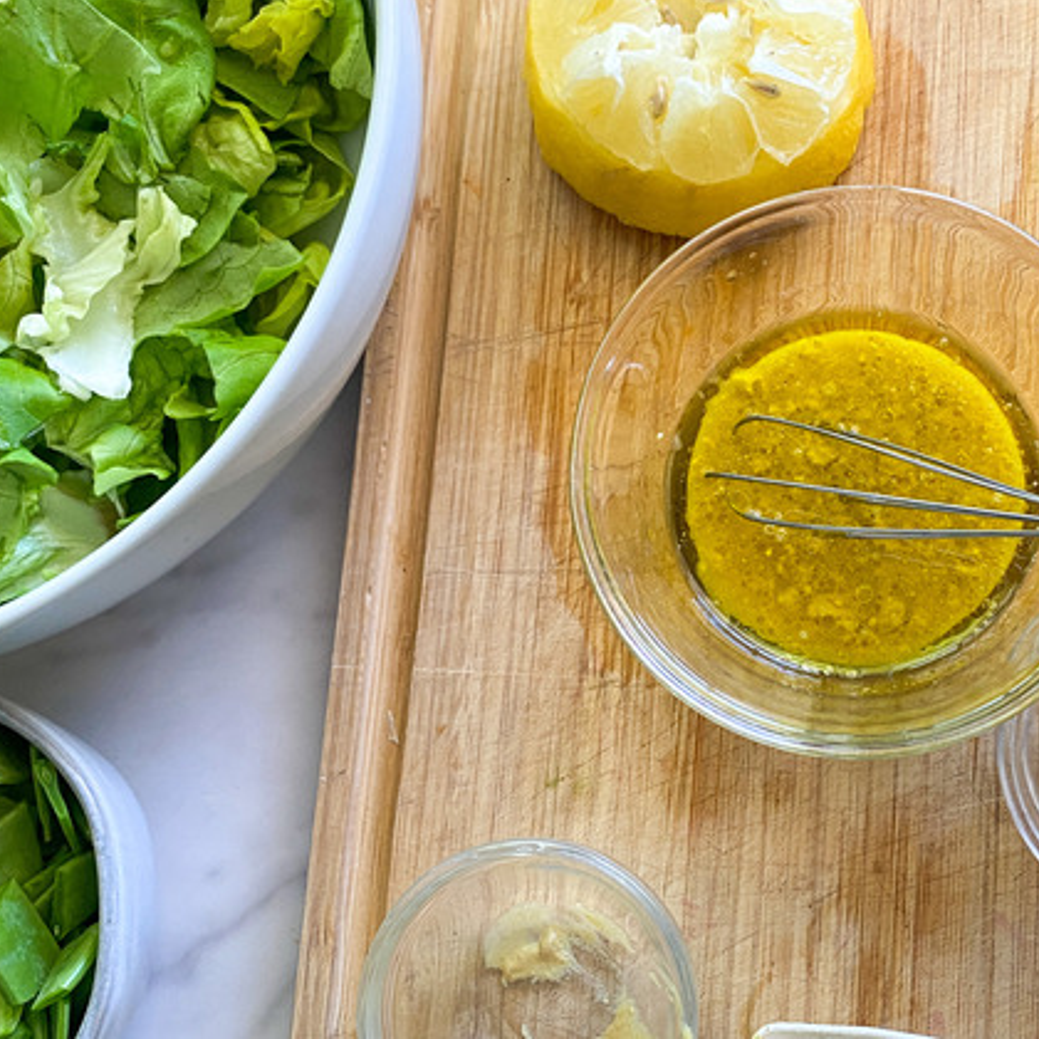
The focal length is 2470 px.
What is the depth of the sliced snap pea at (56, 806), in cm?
50.0
